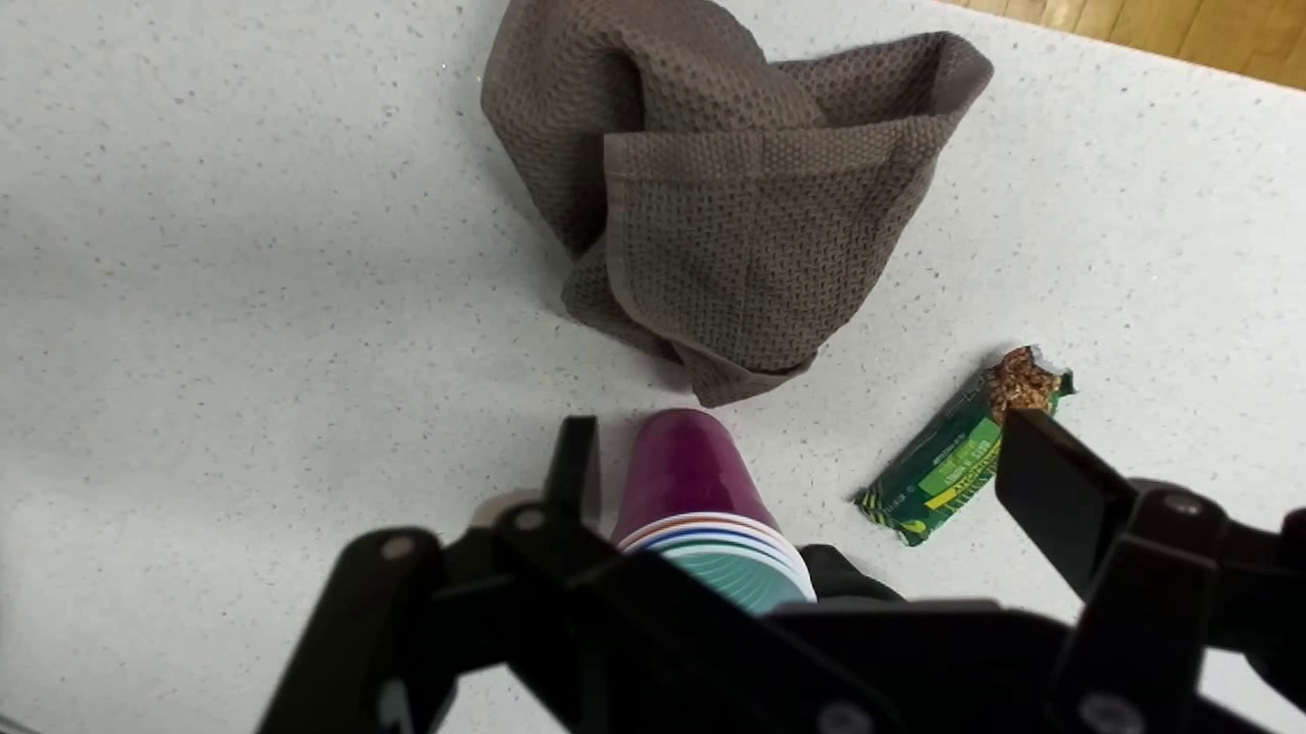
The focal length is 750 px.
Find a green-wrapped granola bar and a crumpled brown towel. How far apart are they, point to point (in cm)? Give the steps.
Green-wrapped granola bar: at (948, 459), depth ≈ 40.3 cm
Crumpled brown towel: at (755, 233), depth ≈ 31.1 cm
Offset in the image plane ≈ 15.6 cm
Depth offset = 40.3 − 31.1 = 9.2 cm
Total distance = √(offset in the image plane² + depth offset²) = √(15.6² + 9.2²) = 18.1 cm
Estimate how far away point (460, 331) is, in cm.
38.8
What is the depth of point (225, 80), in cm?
33.3
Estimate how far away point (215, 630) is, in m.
0.466
